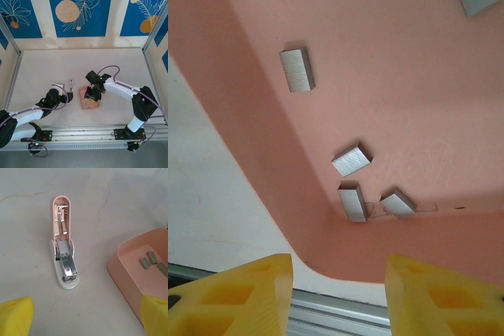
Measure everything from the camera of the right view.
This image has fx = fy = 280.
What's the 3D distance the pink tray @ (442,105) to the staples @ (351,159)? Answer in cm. 5.4 cm
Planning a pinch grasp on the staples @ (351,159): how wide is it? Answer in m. 0.013 m
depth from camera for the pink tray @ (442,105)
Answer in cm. 12.4 cm
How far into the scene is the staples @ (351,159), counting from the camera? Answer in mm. 153 mm
